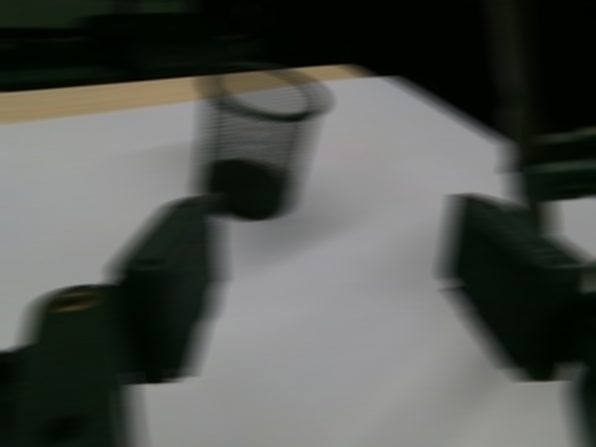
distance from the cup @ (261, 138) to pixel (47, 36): 1.955 m
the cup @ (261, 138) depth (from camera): 0.288 m
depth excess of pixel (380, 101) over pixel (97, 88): 0.121 m
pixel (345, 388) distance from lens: 0.245 m
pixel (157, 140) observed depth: 0.394 m
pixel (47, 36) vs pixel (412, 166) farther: pixel (47, 36)
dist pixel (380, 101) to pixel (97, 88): 0.380 m
